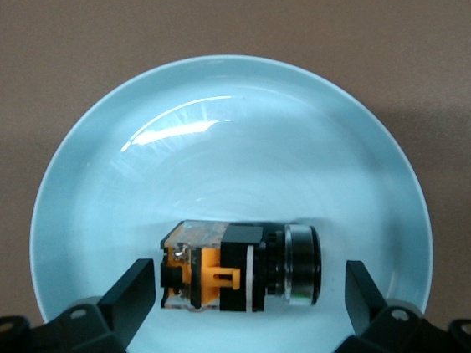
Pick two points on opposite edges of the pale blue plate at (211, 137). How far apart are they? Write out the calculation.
Actual size ≈ 17.7 cm
Edges: (36, 204), (425, 204)
Apparent size = 425 − 36 = 389 px
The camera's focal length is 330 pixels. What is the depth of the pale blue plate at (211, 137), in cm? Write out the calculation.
Distance = focal length × actual size ÷ apparent size = 330 × 17.7 ÷ 389 = 15.0 cm
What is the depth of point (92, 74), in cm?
16.3
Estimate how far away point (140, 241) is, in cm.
16.2
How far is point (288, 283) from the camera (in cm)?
13.8
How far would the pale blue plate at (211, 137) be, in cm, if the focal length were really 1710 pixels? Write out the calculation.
Distance = focal length × actual size ÷ apparent size = 1710 × 17.7 ÷ 389 = 77.8 cm
